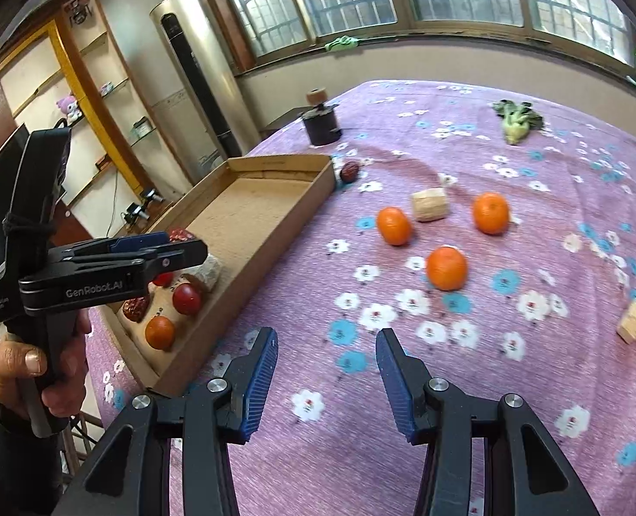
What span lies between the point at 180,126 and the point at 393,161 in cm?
216.4

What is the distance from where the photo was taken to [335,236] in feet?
0.851

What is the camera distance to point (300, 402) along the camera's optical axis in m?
0.162

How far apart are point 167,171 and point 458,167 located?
2.143 meters

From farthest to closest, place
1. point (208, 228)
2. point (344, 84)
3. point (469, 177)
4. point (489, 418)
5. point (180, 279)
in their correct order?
point (344, 84) > point (208, 228) > point (180, 279) > point (469, 177) > point (489, 418)

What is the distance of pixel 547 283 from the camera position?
151mm

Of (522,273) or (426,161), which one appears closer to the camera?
(522,273)

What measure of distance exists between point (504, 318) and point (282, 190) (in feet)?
0.965

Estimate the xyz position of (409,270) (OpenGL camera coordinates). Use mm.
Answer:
(74, -10, -207)

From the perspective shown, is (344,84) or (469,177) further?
(344,84)

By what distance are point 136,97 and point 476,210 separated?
217.8 centimetres

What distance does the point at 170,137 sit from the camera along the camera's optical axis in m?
1.718

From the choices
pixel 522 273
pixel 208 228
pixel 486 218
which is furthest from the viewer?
pixel 208 228

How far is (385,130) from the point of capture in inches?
15.46

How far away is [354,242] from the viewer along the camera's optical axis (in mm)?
247

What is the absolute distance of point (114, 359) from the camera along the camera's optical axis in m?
0.230

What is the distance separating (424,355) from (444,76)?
1339mm

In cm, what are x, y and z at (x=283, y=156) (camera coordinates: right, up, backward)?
(-4.7, 13.5, -33.5)

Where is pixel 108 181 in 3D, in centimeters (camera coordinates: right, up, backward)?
(-159.2, 59.3, -149.4)

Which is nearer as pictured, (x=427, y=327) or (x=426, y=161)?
(x=427, y=327)

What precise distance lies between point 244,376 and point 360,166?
1.010 feet

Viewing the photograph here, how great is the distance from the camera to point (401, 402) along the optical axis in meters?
0.075

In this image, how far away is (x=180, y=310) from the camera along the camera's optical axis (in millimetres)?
228
